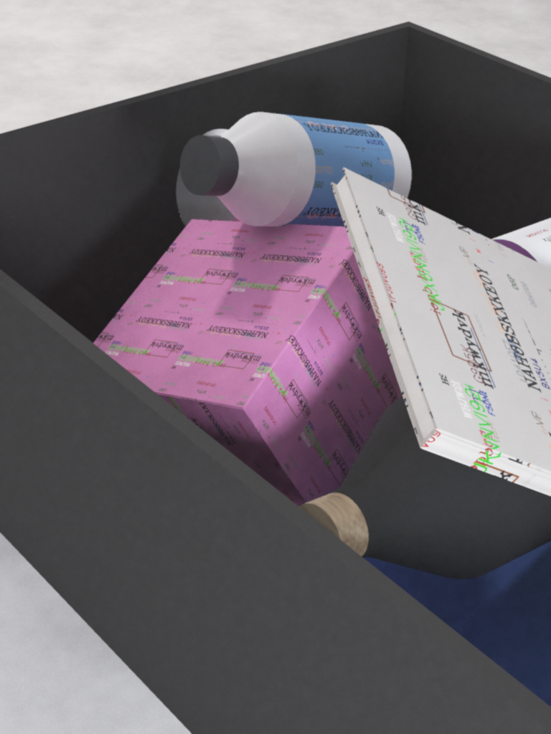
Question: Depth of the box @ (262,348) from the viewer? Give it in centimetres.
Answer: 61.8cm

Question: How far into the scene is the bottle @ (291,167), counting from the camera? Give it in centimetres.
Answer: 65.4cm

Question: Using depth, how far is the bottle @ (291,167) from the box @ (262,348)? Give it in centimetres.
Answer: 10.0cm

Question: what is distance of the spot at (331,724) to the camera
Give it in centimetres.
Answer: 48.0cm

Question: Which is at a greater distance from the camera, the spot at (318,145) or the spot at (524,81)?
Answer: the spot at (524,81)

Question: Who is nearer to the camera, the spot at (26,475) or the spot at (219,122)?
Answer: the spot at (26,475)

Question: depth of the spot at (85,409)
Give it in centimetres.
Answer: 55.4cm

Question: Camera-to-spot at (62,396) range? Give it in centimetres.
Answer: 56.9cm

